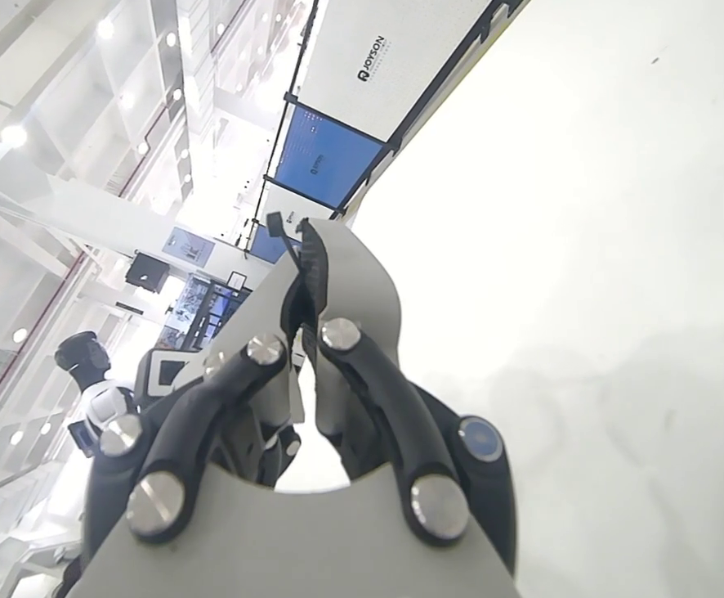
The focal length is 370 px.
Find the depth of the point at <610, 363>.
1. 28.8 centimeters 2. 16.5 centimeters
Answer: 2.
Give the depth of the point at <489, 206> relative to the camera.
1. 28.8 centimeters 2. 45.5 centimeters 3. 72.0 centimeters
Answer: 1.
Find the real distance, not the image one, between the point at <138, 69> and the point at <225, 434>.
1. 932.4 centimeters 2. 520.5 centimeters 3. 1670.4 centimeters 4. 2992.4 centimeters
Answer: 2.
I'd like the distance from the camera to the point at <225, 434>.
1. 16.7 centimeters 2. 1.7 centimeters 3. 7.8 centimeters 4. 3.6 centimeters
Answer: 3.
Which one's nearer, the point at <209, 257> or the point at <211, 510>?
1. the point at <209, 257> 2. the point at <211, 510>
Answer: 2.
